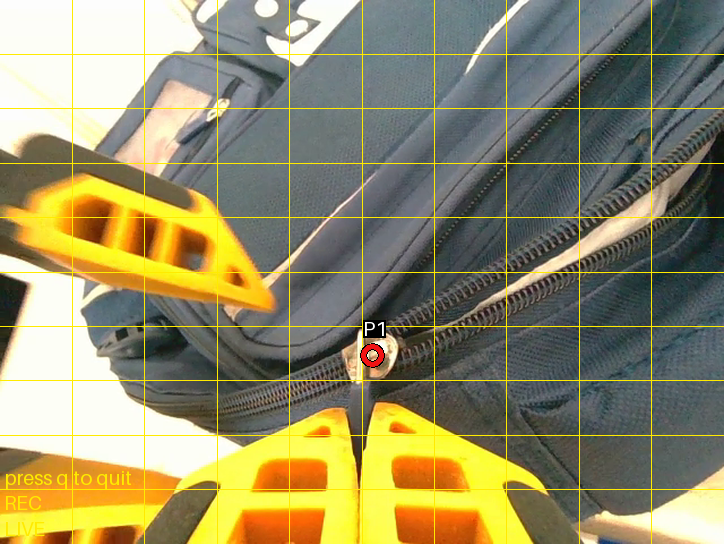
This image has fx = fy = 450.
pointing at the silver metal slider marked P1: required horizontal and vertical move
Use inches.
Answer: Right: 0.1 inches / up: 0.4 inches.
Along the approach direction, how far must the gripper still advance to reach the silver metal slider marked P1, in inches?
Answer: 0.5 inches.
